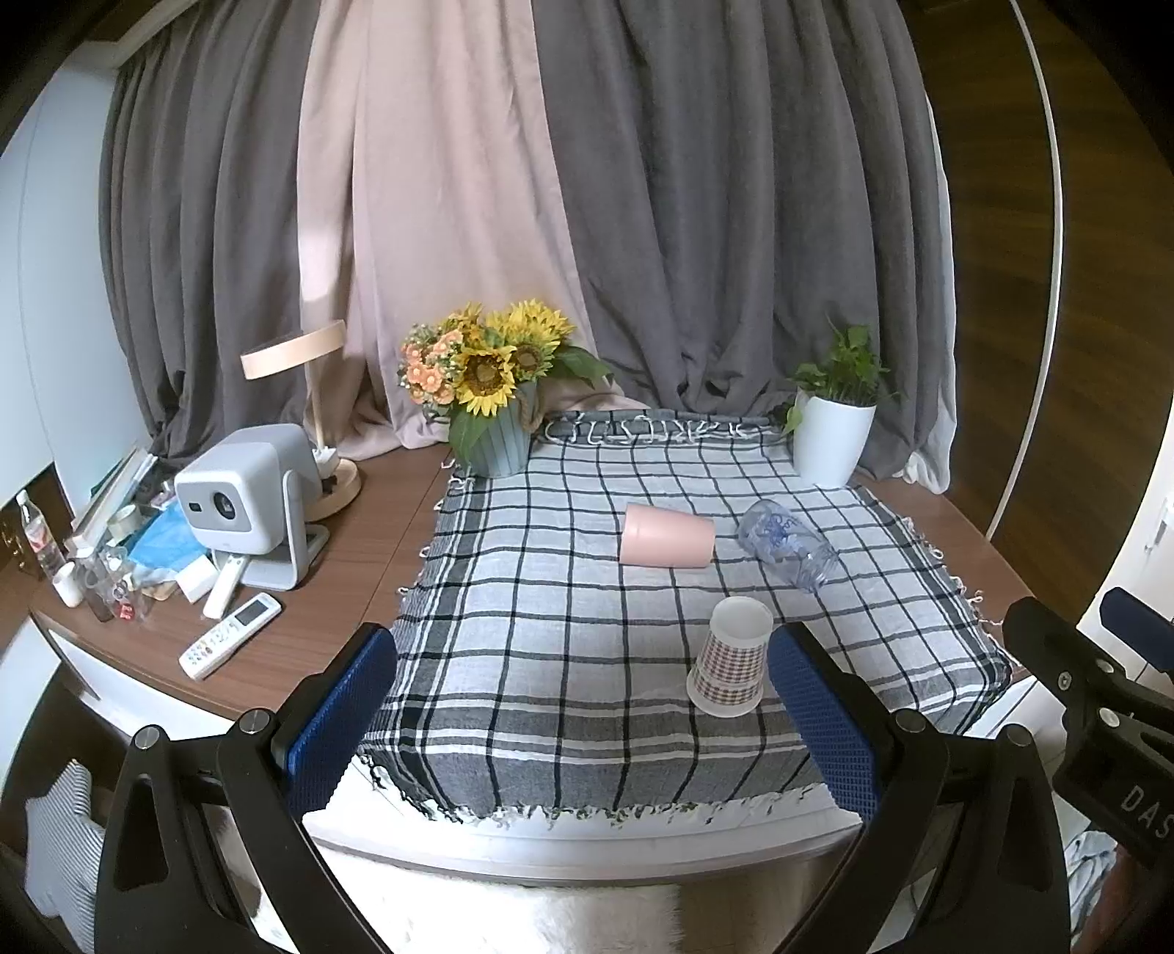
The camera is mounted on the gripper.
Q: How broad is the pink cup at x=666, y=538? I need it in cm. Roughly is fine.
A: 7
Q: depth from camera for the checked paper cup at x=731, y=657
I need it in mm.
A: 326
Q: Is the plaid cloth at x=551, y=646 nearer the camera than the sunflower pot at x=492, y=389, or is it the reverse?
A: plaid cloth
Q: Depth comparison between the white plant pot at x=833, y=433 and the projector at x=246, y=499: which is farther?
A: white plant pot
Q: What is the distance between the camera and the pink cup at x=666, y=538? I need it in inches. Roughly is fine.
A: 20
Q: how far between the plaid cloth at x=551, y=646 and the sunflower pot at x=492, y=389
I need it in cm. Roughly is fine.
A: 33
